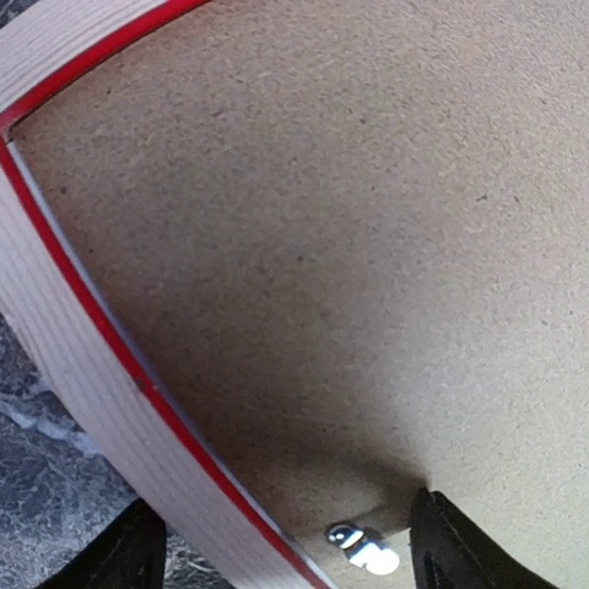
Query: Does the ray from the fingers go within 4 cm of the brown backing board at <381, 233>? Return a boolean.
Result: false
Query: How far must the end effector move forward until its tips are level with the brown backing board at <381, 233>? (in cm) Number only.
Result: 2.1
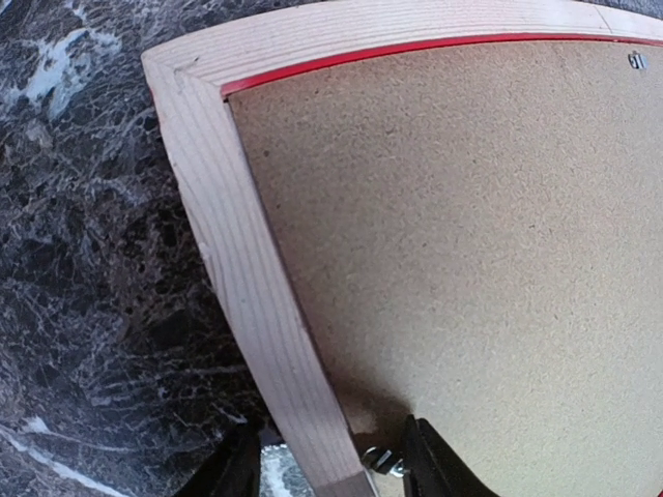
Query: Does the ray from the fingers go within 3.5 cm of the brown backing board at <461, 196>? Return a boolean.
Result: false
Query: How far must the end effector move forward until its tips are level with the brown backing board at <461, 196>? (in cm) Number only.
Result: 3.5
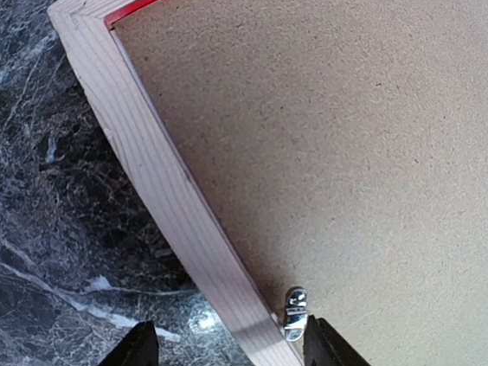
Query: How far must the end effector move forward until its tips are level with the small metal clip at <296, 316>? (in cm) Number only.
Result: 0.9
